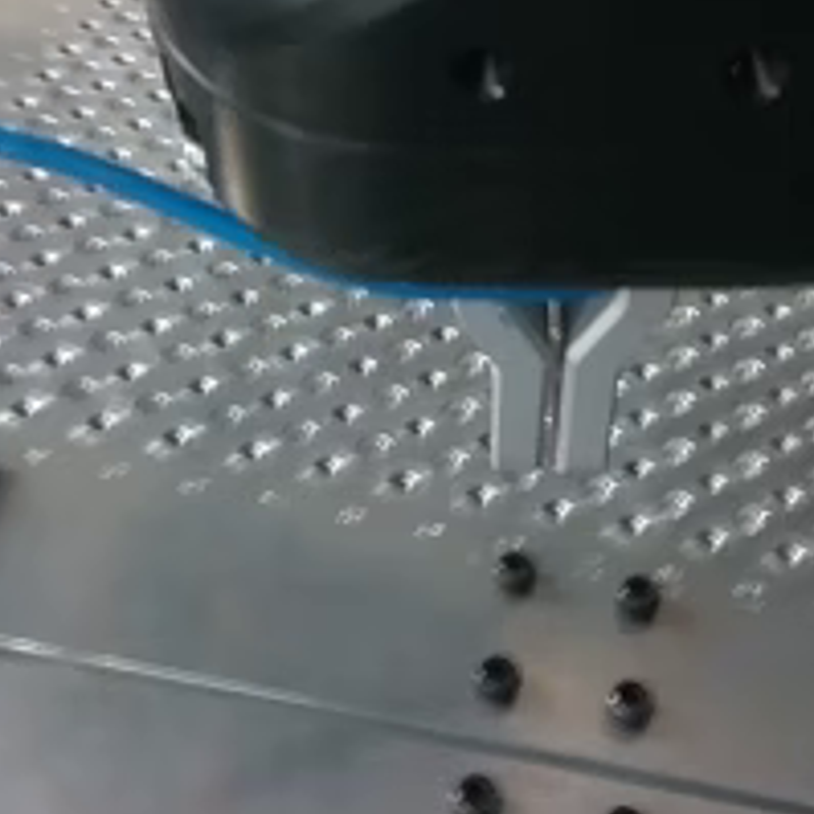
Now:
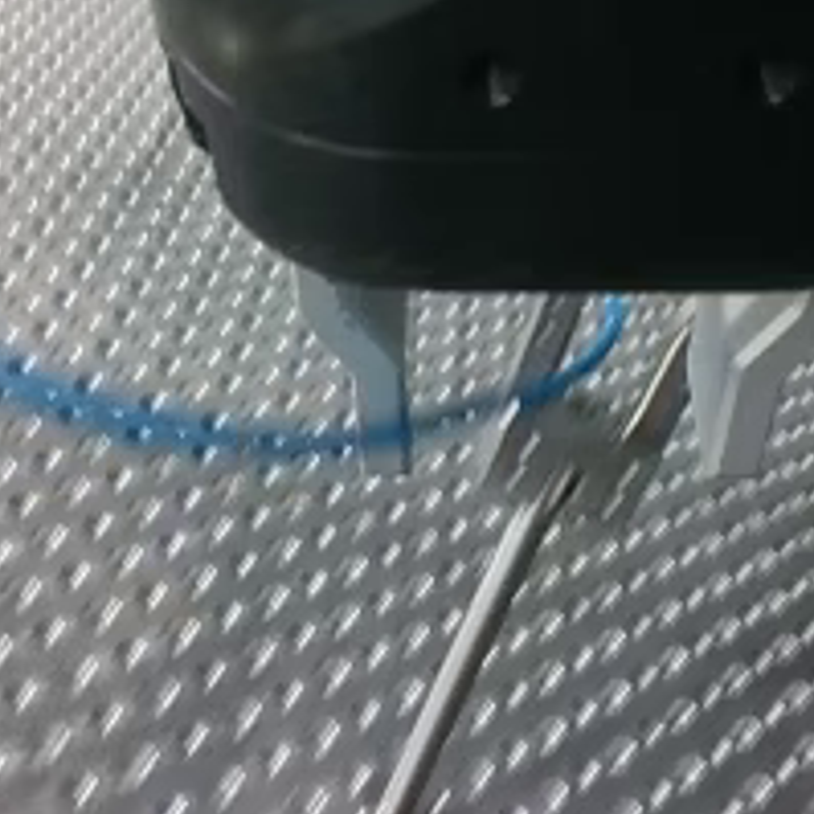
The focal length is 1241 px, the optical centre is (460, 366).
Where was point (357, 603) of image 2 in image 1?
out of view
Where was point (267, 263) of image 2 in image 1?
hidden
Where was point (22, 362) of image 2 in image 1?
hidden
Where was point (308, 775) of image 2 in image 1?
out of view
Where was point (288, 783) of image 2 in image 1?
out of view
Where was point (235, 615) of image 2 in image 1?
out of view
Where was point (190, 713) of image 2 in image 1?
out of view
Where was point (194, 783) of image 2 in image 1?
out of view
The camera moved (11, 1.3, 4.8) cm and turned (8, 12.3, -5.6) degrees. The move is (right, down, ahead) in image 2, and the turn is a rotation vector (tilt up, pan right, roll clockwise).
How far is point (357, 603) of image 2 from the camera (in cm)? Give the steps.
Match in image 1: out of view, so can't triangulate
Depth by eye ≈ 34.6 cm
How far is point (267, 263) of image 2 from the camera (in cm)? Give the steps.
Match in image 1: hidden, so can't triangulate
Depth by eye ≈ 47.9 cm
